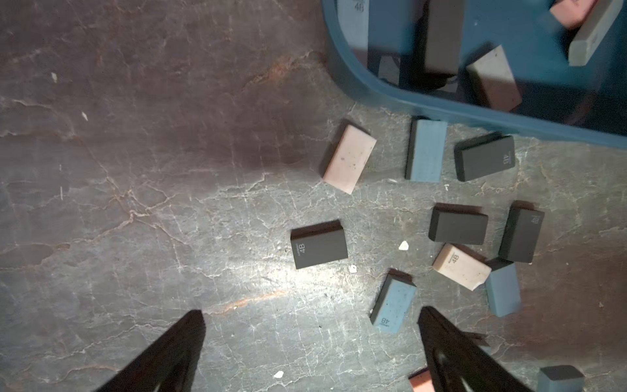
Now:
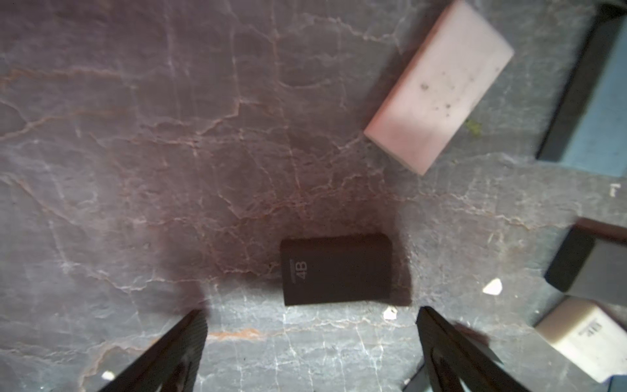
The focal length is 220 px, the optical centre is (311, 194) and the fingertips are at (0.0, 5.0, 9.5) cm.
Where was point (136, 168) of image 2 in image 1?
[217, 211]
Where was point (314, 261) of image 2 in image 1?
[308, 243]
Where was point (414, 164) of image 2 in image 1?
[346, 190]
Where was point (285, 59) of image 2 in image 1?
[283, 153]
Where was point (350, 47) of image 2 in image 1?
[310, 144]
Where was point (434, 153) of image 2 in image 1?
[353, 184]
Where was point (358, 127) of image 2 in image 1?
[319, 177]
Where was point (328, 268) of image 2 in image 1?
[315, 245]
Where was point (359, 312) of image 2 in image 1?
[336, 270]
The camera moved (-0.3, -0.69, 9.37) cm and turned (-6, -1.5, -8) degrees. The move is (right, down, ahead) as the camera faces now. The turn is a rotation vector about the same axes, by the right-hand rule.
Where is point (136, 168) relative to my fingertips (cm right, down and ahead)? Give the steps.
Match in image 1: (217, 211)
Lens distortion: small
Without the rotation = (217, 211) rotated by (6, 1.5, 8) degrees = (224, 175)
Disparity in x = 224 - 136 = 88 px
Pixels from centre = 224 - 311 = -87 px
Depth = (focal length × move right - pixels from centre × move ahead) / disparity = (220 × (-0.3) - (-87) × 9.37) / 88 = (-66 - (-815.19)) / 88 = 749.19 / 88 = 8.5 cm
Right of the camera = (x - centre x) × depth / focal length = (136 - 311) × 8.5 / 220 = -6.8 cm
Down from the camera = (y - centre y) × depth / focal length = (168 - 194) × 8.5 / 220 = -1.0 cm
Offset = (right, down, depth) - fingertips = (-6.8, -1.0, 8.5) - (0.0, 5.0, 9.5) = (-6.8, -6.0, -1.0) cm
Between the fingers? no
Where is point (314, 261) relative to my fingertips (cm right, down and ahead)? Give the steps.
Match in image 1: (308, 243)
Lens distortion: small
Without the rotation = (308, 243) rotated by (6, 1.5, 8) degrees = (309, 219)
Disparity in y = 219 - 261 = -42 px
Pixels from centre = 219 - 194 = 25 px
Depth = (focal length × move down - pixels from centre × move ahead) / disparity = (220 × (-0.69) - 25 × 9.37) / (-42) = (-151.8 - 234.25) / (-42) = -386.05 / (-42) = 9.2 cm
Right of the camera ≈ 0.2 cm
Down from the camera ≈ 2.6 cm
Offset = (right, down, depth) - fingertips = (0.2, 2.6, 9.2) - (0.0, 5.0, 9.5) = (0.2, -2.4, -0.3) cm
Between the fingers? no
